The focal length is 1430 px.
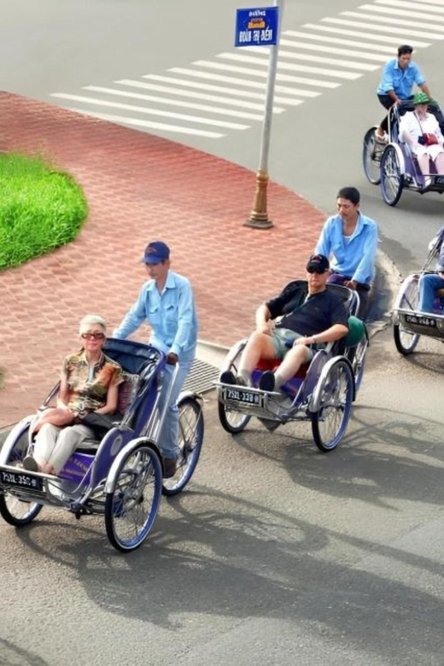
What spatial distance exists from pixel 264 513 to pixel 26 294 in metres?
5.55

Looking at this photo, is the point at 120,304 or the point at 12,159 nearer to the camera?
the point at 120,304

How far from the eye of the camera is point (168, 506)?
1022 centimetres

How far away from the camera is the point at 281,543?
9.65 m

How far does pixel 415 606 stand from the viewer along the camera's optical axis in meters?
8.77

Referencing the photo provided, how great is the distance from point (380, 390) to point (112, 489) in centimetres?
448

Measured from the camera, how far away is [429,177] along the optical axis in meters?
18.5

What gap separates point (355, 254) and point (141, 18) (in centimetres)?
1699

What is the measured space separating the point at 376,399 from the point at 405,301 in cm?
130

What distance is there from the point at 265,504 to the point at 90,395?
1548mm

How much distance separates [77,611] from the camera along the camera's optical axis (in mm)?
8523

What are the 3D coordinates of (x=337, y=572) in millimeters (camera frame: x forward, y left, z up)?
(9211, -746, -1544)

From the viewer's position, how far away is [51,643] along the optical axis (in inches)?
320

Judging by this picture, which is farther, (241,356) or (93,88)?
(93,88)

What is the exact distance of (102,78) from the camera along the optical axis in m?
24.7

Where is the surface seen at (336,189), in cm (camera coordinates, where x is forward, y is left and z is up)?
(1978, -159, 198)

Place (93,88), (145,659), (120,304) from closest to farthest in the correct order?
(145,659), (120,304), (93,88)

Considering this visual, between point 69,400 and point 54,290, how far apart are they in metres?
5.37

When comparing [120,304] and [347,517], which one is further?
[120,304]

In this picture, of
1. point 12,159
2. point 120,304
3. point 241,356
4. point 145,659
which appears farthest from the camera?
point 12,159

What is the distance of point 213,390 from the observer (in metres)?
12.7

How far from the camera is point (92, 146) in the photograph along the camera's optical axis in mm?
20812

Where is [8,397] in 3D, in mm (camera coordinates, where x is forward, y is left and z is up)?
(12023, 1793, -542)
